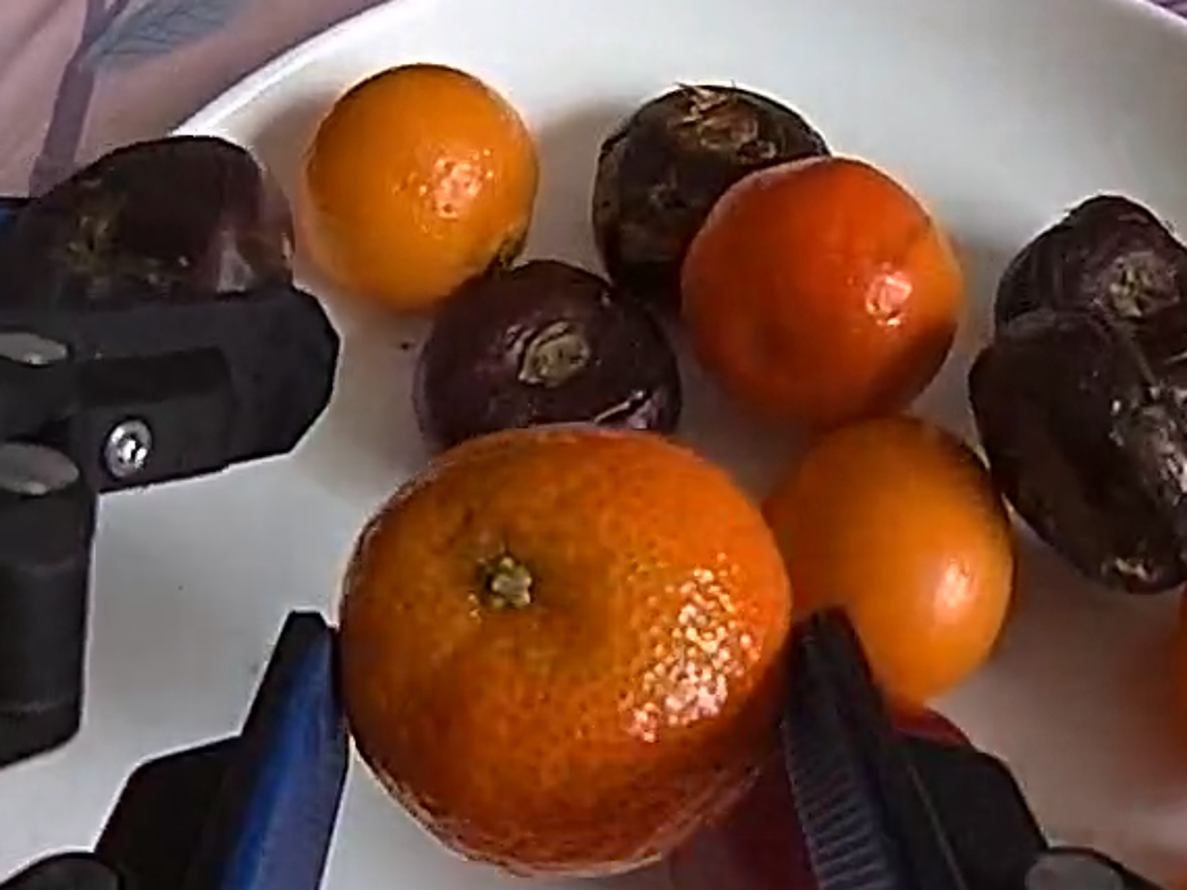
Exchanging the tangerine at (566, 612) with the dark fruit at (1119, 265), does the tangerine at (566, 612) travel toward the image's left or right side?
right
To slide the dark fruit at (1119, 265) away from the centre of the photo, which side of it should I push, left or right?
left
